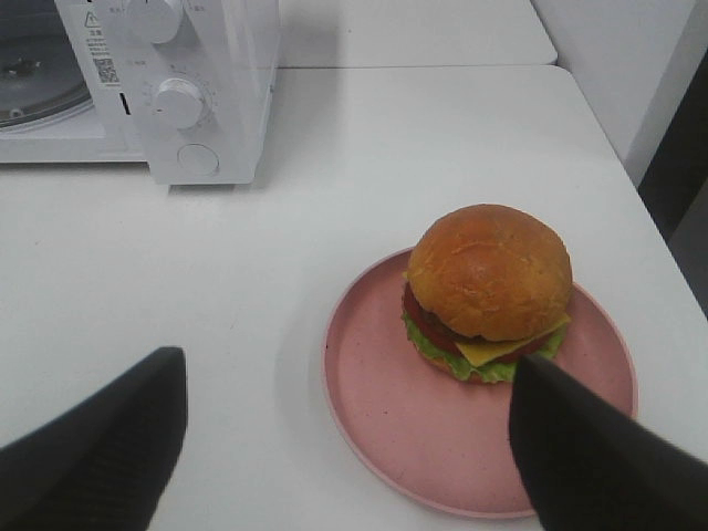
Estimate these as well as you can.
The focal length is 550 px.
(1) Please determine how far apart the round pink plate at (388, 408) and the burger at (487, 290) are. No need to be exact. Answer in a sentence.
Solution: The real-world distance between the round pink plate at (388, 408) and the burger at (487, 290) is approximately 10 cm.
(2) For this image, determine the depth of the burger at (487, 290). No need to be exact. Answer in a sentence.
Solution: The burger at (487, 290) lies at roughly 33 cm from the camera.
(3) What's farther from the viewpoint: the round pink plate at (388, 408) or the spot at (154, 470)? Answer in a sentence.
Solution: Of the round pink plate at (388, 408) and the spot at (154, 470), the one with the larger depth is the round pink plate at (388, 408).
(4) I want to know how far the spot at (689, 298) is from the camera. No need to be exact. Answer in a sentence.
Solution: In camera coordinates, the spot at (689, 298) has a depth of 43 cm.
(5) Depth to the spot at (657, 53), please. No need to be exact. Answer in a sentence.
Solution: The range from the camera to the spot at (657, 53) is 50 cm.
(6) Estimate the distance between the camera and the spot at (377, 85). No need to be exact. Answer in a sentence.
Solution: The spot at (377, 85) lies at roughly 65 cm from the camera.
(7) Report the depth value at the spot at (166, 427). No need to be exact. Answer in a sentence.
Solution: The distance between the camera and the spot at (166, 427) comes out to 10 cm.
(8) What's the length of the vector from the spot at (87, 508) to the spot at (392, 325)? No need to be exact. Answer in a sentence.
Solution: Measured in 3D, the distance from the spot at (87, 508) to the spot at (392, 325) is 34 cm.
